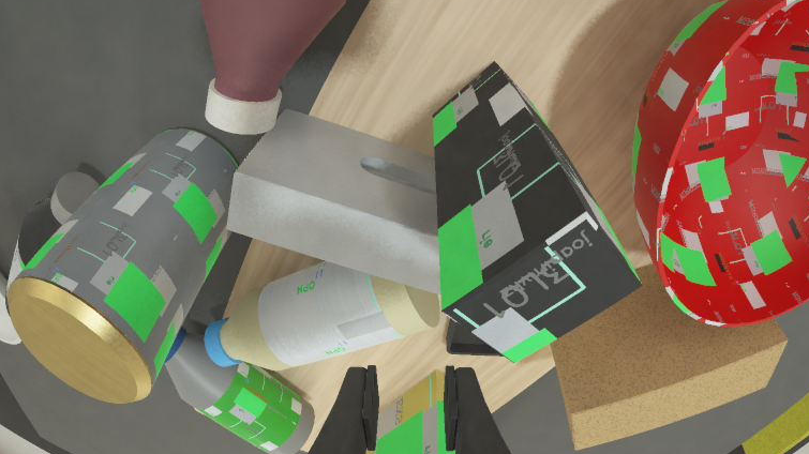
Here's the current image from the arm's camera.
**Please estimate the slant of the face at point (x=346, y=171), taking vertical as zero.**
0°

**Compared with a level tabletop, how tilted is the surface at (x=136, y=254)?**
90°

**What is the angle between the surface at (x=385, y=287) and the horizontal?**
42°

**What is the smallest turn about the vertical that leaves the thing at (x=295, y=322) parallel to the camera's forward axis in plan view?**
60°

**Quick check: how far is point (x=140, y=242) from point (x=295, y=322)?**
0.09 m

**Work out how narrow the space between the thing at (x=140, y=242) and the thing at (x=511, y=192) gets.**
0.10 m

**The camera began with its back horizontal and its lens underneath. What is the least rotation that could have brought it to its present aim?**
35°

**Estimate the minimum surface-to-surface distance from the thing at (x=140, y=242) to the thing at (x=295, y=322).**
0.03 m

